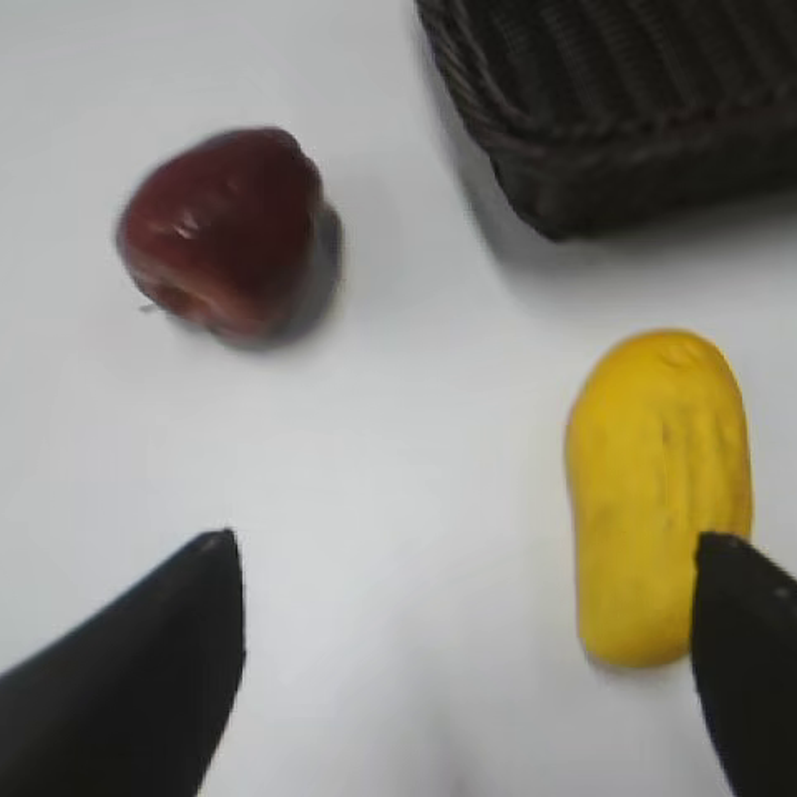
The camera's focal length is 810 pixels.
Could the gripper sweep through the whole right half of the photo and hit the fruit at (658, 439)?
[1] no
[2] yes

[2] yes

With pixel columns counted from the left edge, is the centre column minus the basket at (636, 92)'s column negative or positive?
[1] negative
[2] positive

[1] negative

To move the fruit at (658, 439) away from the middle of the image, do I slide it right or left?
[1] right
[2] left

[1] right

